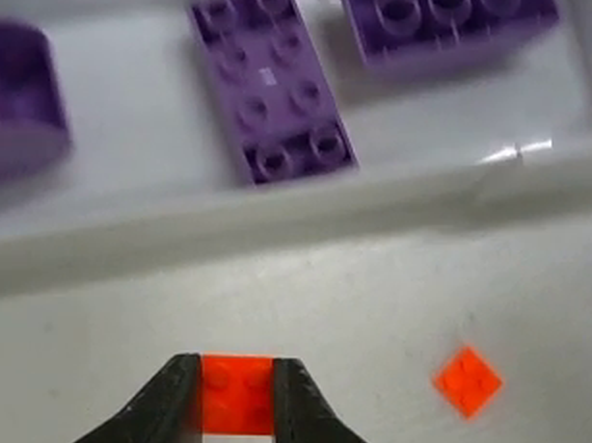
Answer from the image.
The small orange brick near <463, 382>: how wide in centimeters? Approximately 1.8 centimeters
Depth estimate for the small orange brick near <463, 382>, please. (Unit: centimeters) Approximately 23.9 centimeters
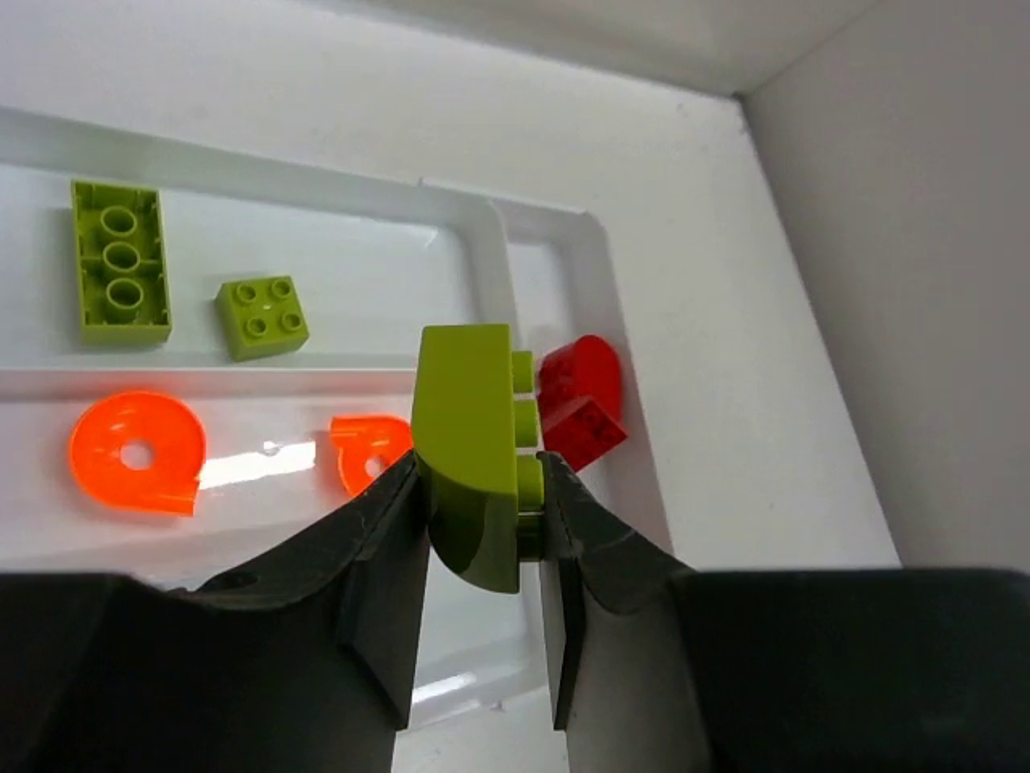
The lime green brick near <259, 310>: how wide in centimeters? Approximately 3.4 centimeters
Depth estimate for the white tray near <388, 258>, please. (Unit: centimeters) Approximately 35.1 centimeters
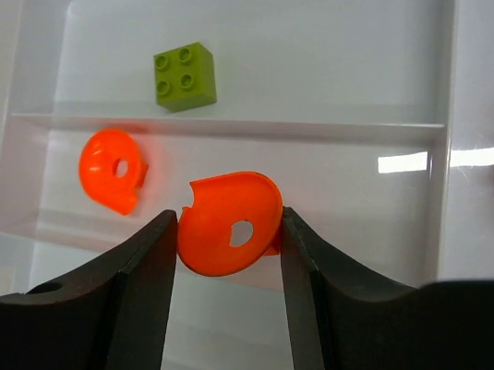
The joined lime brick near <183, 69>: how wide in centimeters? Approximately 3.5 centimeters
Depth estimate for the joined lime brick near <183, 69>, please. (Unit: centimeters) Approximately 21.1 centimeters
